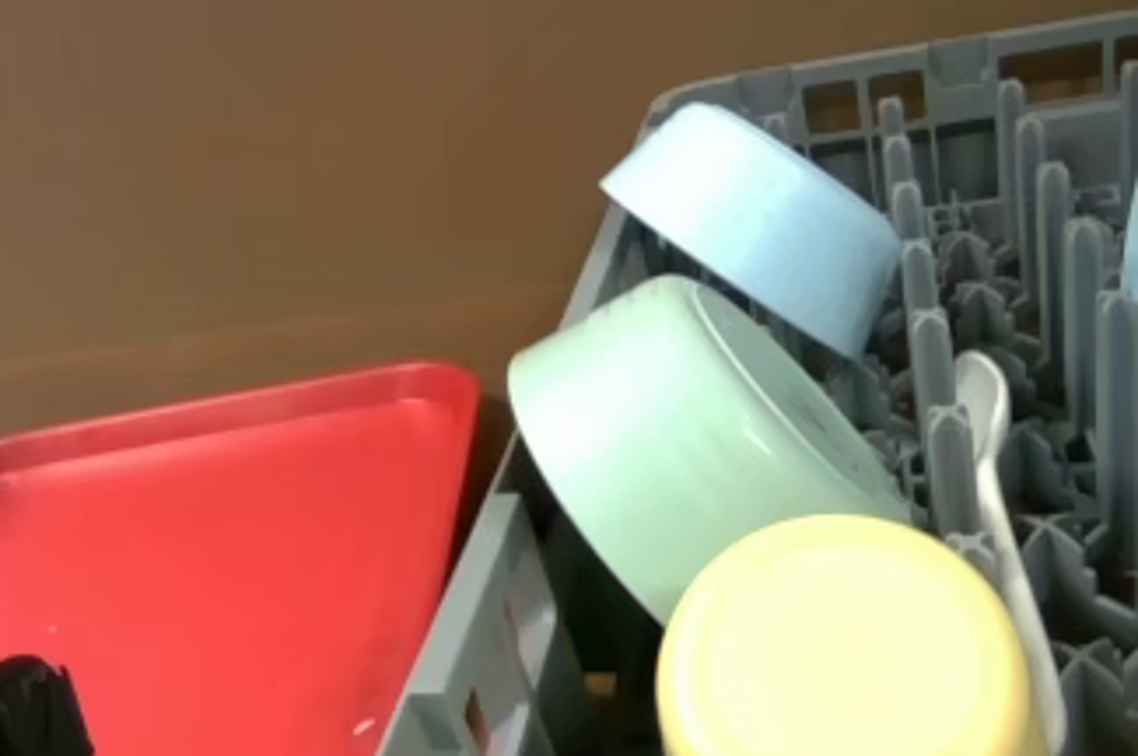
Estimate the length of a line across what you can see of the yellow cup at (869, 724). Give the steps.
Physical size ≈ 5.4 cm
Edge pixels: (663, 724), (1038, 724)
Size in the image = 1038 - 663 = 375 px
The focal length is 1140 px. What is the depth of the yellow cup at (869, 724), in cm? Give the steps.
Depth = focal length × physical size / size in the image = 1140 × 5.4 / 375 = 16.4 cm
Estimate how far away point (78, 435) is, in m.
0.559
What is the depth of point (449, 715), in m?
0.224
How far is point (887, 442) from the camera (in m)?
0.395
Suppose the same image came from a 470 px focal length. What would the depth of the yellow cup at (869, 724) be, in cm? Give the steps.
Depth = focal length × physical size / size in the image = 470 × 5.4 / 375 = 6.8 cm
